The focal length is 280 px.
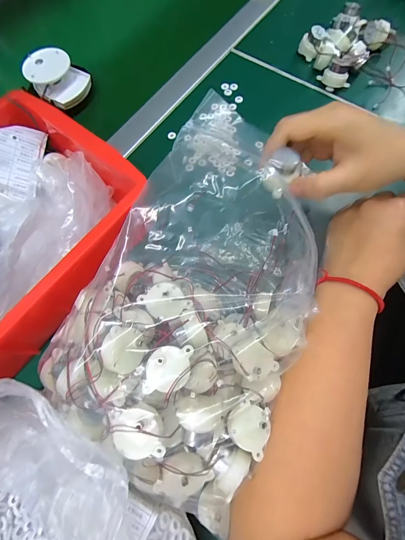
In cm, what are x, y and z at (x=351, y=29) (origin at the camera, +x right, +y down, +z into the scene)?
(19.9, -32.1, 37.2)

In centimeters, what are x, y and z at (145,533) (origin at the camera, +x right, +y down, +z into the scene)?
(-4.0, 18.7, 19.8)

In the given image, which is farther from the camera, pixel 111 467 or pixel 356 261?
pixel 356 261

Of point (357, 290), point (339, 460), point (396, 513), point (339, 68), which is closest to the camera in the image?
point (396, 513)

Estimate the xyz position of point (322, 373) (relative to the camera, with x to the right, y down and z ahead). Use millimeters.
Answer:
(99, 86, 230)

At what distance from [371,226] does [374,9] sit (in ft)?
1.453

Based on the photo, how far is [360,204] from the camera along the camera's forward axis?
27.9 centimetres

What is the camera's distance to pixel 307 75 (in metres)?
0.395

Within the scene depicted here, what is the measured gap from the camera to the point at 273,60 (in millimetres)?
407

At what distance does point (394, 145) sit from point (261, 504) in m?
0.289

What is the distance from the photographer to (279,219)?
0.309m

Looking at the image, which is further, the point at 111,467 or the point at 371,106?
the point at 371,106

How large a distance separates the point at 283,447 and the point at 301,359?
0.068 m

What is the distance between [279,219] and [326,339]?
0.136 m

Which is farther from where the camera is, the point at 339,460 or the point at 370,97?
the point at 370,97

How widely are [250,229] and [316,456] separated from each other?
0.218 metres

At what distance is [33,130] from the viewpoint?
0.320m

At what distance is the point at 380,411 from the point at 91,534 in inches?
10.13

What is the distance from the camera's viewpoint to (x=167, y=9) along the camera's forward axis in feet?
2.636

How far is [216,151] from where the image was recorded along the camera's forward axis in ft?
1.205

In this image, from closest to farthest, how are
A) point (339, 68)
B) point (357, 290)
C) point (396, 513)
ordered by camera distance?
point (396, 513)
point (357, 290)
point (339, 68)

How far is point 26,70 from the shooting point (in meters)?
0.372

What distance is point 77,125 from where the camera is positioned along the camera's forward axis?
0.285 metres
